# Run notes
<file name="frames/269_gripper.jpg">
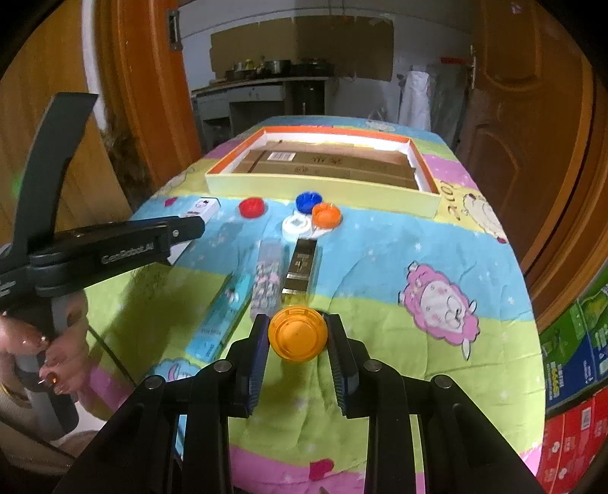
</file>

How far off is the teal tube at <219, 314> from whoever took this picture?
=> Around 0.167 m.
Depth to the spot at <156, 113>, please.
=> Around 0.286 m.
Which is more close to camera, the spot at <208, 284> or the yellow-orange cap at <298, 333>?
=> The yellow-orange cap at <298, 333>.
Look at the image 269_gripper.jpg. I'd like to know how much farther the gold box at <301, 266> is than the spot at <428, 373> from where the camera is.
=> Around 0.052 m.
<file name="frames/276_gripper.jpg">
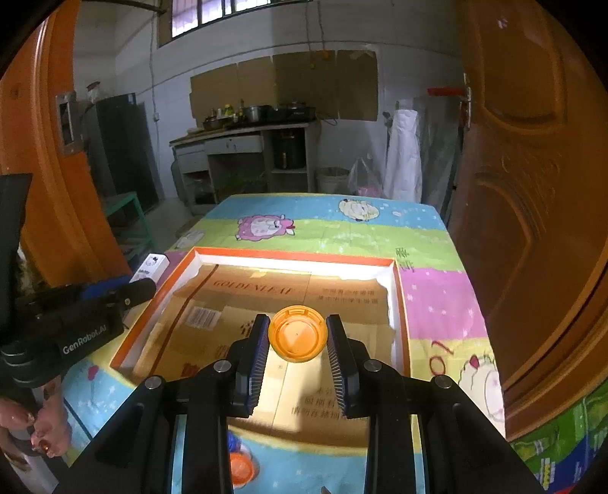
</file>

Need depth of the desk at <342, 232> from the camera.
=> Around 0.413 m.
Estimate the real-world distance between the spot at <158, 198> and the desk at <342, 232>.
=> Around 3.010 m.
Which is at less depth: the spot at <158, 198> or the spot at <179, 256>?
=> The spot at <179, 256>.
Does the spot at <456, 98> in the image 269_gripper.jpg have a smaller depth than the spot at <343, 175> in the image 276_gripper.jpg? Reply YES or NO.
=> YES.
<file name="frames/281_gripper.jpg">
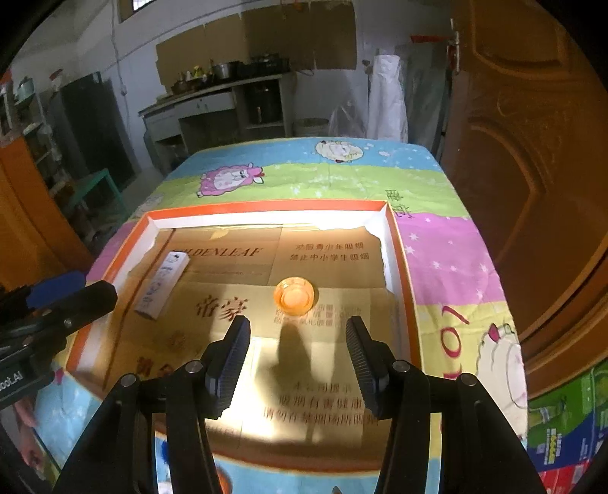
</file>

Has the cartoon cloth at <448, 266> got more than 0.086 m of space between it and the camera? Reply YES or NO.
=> YES.
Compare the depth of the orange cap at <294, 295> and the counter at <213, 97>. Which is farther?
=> The counter.
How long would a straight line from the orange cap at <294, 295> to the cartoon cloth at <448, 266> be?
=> Around 0.157 m.
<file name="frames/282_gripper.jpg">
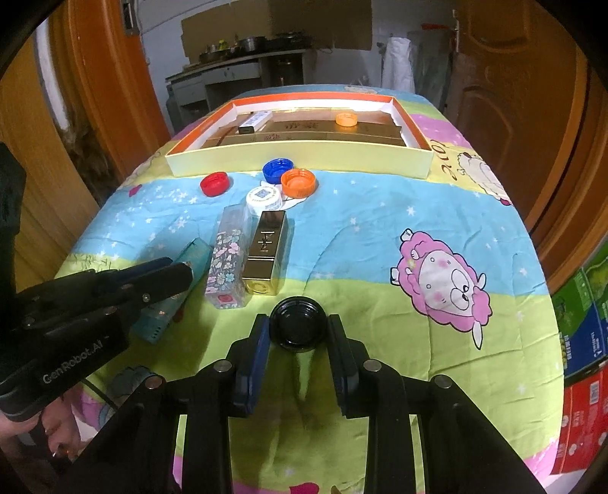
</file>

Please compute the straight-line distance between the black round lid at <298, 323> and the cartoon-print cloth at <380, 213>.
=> Around 0.115 m.
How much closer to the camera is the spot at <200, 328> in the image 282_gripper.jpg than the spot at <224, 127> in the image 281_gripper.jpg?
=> 1.421 m.
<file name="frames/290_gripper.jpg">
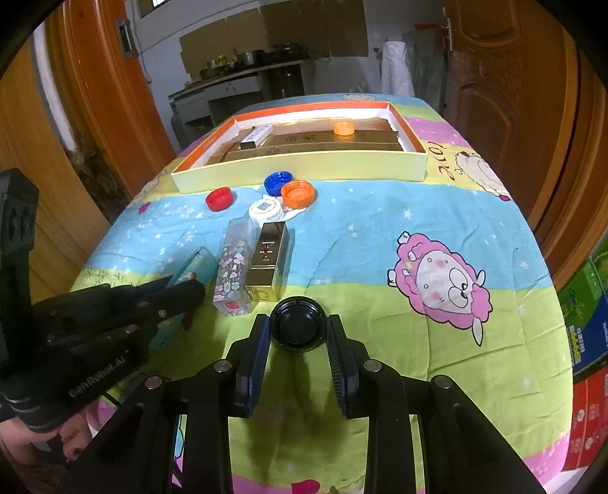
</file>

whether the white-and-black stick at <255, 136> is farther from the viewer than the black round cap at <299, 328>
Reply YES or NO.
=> YES.
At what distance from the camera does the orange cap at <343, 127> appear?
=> Around 0.292 m.
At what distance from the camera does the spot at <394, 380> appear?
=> Around 0.066 m.
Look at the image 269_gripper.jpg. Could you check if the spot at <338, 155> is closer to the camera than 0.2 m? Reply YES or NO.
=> NO.
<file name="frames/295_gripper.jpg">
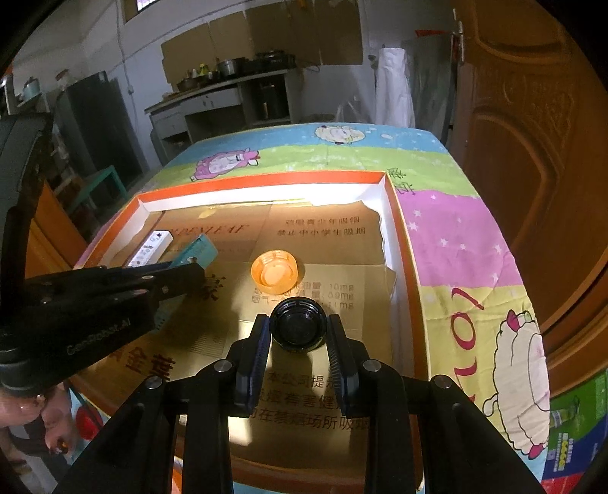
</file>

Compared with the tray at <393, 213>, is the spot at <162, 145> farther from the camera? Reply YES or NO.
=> YES.
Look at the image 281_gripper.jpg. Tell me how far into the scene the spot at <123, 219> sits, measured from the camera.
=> Around 1.354 m.
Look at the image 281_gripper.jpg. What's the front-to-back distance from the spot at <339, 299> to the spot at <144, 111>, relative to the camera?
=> Around 1.101 m.
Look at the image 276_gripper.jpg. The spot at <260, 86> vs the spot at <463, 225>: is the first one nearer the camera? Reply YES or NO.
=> NO.
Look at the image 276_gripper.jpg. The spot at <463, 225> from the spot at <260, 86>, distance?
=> Around 1.968 m.
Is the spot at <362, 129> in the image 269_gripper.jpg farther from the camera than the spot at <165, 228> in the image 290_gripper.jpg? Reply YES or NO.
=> YES.
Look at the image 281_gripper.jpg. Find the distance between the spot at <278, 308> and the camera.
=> Around 0.186 m.
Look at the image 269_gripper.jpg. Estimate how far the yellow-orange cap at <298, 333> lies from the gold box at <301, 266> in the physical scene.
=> Around 0.086 m.
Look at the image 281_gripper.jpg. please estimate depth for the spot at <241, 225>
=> Around 0.264 m.
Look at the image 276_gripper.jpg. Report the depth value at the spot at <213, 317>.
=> Around 0.265 m.
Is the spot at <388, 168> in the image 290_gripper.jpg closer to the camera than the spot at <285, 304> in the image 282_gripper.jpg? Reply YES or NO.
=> NO.
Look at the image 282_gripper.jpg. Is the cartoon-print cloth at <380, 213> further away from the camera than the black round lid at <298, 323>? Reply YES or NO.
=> YES.
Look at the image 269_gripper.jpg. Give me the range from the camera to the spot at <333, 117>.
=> Around 0.606 m.
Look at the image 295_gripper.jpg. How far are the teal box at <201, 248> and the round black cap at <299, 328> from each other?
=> Around 0.099 m.
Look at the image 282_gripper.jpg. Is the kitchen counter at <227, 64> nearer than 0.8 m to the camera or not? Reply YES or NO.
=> NO.
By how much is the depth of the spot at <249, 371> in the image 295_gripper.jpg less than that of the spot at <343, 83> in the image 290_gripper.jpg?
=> 1.579 m.
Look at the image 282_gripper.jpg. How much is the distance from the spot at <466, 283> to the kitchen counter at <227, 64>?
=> Around 1.996 m.
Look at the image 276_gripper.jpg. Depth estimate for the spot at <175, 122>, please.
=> Around 2.006 m.
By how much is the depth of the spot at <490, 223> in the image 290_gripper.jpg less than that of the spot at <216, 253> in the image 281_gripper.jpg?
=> 0.073 m.
